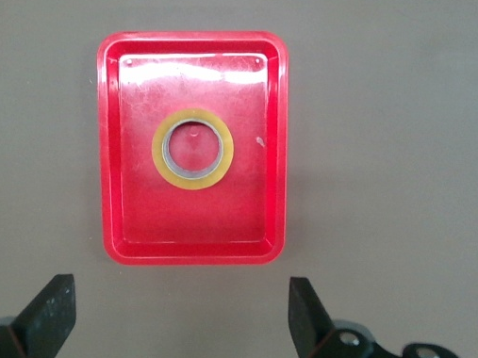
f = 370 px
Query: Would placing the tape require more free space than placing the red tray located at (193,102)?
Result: No.
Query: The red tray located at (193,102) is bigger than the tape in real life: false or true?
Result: True.
